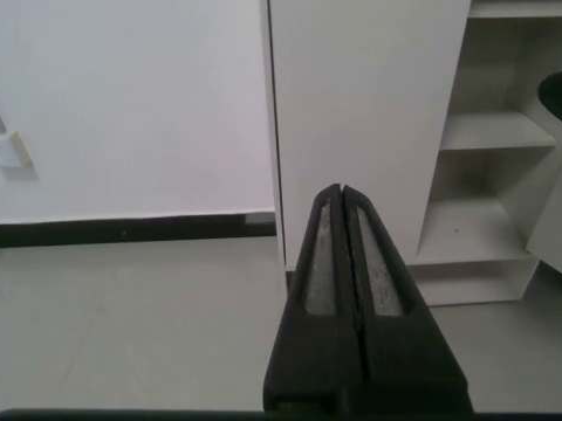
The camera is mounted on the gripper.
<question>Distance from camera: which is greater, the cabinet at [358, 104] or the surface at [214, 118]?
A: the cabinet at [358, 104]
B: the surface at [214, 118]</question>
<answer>B</answer>
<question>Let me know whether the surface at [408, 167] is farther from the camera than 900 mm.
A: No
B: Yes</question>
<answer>A</answer>
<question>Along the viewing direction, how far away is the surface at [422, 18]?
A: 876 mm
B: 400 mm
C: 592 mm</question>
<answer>B</answer>
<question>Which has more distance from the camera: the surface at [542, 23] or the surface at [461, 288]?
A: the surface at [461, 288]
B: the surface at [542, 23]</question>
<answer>A</answer>
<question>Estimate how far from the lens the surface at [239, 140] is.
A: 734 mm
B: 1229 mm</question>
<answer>A</answer>
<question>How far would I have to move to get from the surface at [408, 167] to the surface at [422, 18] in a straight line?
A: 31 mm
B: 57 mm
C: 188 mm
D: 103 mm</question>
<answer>C</answer>
